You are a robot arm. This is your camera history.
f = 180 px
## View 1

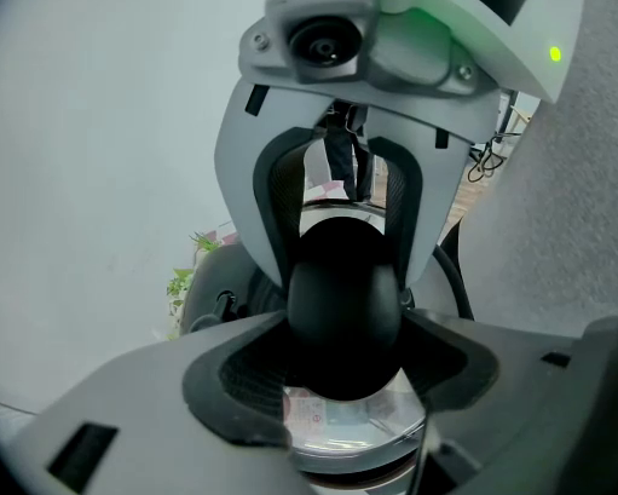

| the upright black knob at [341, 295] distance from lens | 8.4cm |
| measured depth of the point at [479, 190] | 132.8cm |
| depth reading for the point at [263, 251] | 10.9cm |
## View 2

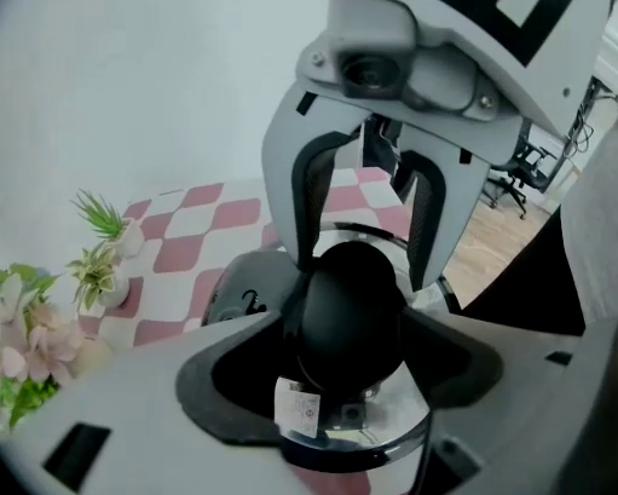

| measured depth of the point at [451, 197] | 7.9cm |
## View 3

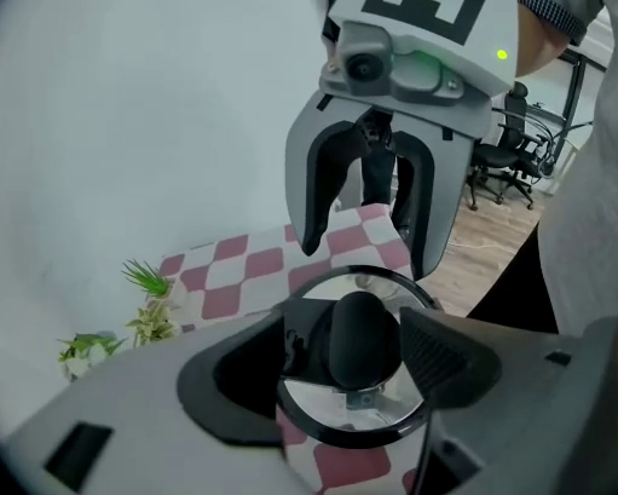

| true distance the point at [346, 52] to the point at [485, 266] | 145.2cm |
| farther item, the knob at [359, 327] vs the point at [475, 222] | the point at [475, 222] |
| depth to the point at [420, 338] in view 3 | 7.6cm |
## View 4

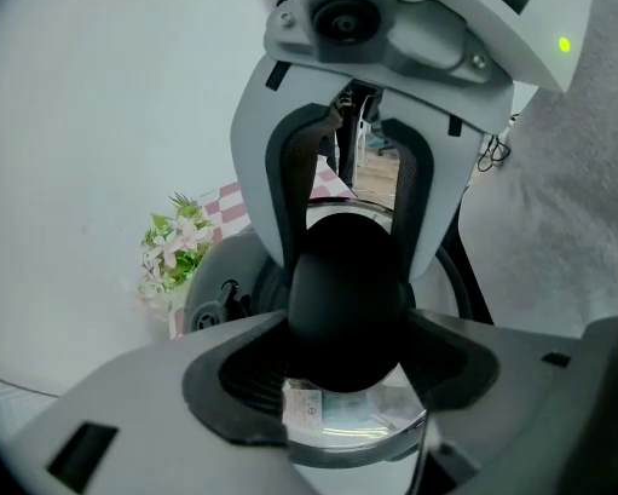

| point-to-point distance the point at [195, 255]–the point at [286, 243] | 29.7cm |
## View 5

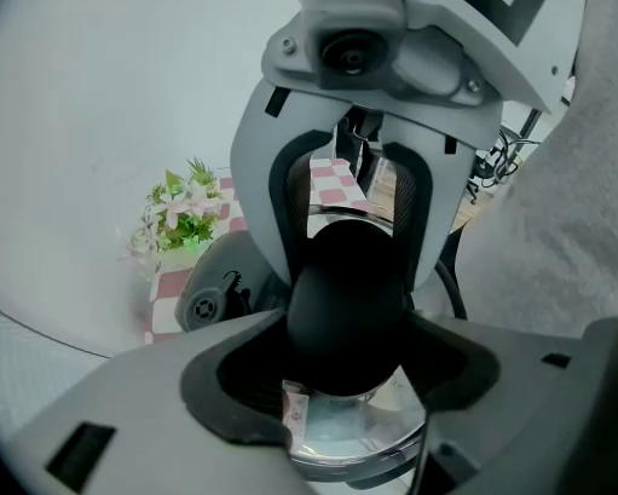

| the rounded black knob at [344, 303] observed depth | 10.1cm |
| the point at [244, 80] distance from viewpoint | 51.3cm |
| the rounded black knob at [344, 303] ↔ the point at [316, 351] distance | 3.1cm |
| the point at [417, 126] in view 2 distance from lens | 6.4cm |
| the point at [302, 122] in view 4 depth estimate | 5.9cm |
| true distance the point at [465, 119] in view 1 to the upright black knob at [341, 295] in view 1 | 10.0cm |
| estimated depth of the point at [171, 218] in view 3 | 43.1cm |
